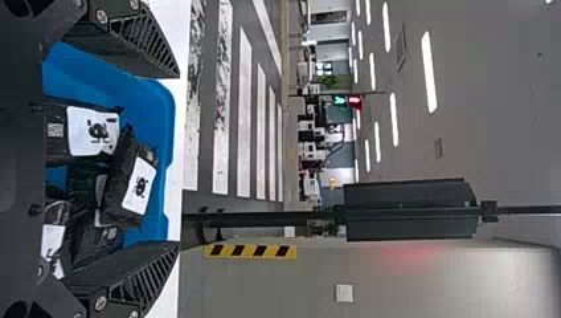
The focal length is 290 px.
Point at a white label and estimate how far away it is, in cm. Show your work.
Location: (135, 202)
Edge pixels: (132, 211), (147, 163)
Size in the image = √((147 - 132)² + (211 - 163)²) = 50 px
Actual size ≈ 6.6 cm
Depth = focal length × actual size / size in the image = 290 × 6.6 / 50 = 38.3 cm
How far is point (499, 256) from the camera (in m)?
2.114
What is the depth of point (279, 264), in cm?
234.5
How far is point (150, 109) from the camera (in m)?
0.464
